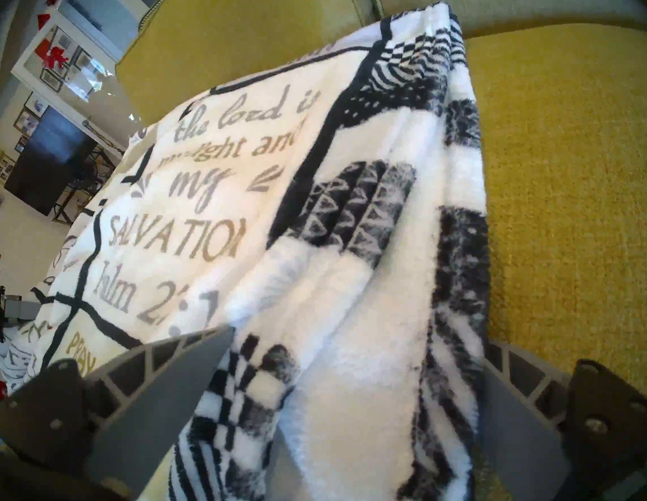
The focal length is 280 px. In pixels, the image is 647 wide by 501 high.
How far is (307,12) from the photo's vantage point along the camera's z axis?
0.342 m

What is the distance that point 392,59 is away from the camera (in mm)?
210

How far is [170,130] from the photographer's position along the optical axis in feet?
1.224

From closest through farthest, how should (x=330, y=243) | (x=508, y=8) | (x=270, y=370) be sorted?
1. (x=270, y=370)
2. (x=330, y=243)
3. (x=508, y=8)

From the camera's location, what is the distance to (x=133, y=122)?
9.250ft

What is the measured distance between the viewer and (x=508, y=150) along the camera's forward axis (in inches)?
5.18

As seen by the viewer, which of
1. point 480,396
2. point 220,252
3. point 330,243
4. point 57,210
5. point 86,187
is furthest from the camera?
point 57,210

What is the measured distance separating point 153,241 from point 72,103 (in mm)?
3667

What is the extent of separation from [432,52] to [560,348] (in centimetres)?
21.2

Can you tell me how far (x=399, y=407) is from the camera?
80 mm

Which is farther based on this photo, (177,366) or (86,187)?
(86,187)

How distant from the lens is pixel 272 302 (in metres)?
0.115

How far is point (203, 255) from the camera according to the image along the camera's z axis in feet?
0.608

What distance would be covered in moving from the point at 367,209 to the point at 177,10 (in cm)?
56.6

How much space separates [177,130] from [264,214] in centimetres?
29.9

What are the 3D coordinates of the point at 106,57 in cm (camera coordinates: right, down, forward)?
(-220.4, -197.5, 225.9)

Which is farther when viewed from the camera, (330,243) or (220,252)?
(220,252)

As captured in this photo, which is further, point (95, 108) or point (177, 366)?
point (95, 108)

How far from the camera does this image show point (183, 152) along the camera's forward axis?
0.302 metres

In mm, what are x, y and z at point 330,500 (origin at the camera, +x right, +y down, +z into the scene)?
(2, 74, 70)

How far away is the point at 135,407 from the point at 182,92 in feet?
1.927

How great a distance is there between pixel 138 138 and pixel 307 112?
1.507ft

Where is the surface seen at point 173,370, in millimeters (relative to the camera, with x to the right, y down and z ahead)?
(-44, 35, 76)
